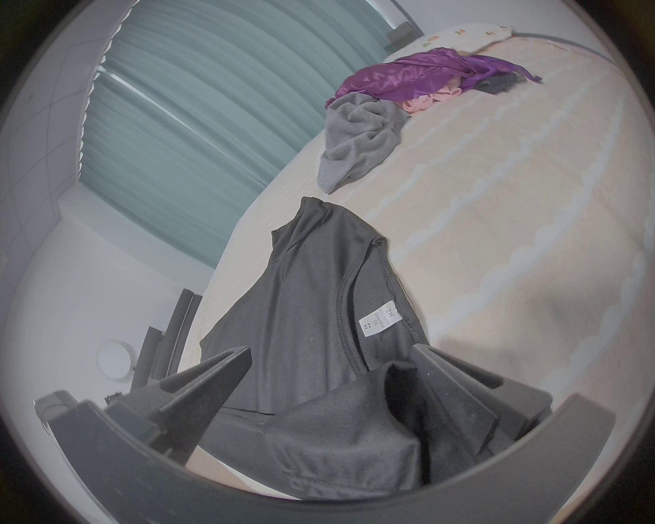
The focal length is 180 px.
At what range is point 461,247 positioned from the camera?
4.89 inches

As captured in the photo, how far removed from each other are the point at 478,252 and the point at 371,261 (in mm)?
102

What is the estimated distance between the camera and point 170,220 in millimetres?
1701

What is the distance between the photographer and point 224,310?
46.6cm

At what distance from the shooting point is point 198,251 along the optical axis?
7.005 feet

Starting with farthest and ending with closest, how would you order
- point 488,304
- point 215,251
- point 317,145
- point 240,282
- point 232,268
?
point 215,251 > point 317,145 > point 232,268 > point 240,282 > point 488,304

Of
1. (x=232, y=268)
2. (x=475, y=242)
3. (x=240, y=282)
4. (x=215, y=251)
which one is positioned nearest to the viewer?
(x=475, y=242)

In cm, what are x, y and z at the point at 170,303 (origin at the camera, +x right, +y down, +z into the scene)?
(-198.0, 51.7, 175.1)

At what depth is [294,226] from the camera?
0.341m

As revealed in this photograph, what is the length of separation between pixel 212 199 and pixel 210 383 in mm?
2073

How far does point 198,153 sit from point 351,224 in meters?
1.824

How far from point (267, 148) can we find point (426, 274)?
1624 mm

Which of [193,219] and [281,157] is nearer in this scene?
[281,157]

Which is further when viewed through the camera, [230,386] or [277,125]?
[277,125]

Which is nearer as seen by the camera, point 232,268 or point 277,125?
point 232,268

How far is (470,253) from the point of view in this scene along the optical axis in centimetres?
11.6

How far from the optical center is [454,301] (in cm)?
11.2

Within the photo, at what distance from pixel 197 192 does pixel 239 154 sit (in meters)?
0.662

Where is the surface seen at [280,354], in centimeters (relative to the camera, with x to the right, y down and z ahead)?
(-5.9, 11.9, 20.7)

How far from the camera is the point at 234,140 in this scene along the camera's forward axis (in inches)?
47.47

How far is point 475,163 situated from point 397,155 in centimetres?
13.4

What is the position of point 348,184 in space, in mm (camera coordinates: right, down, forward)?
(40, -142, 306)

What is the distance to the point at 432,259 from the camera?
140 millimetres
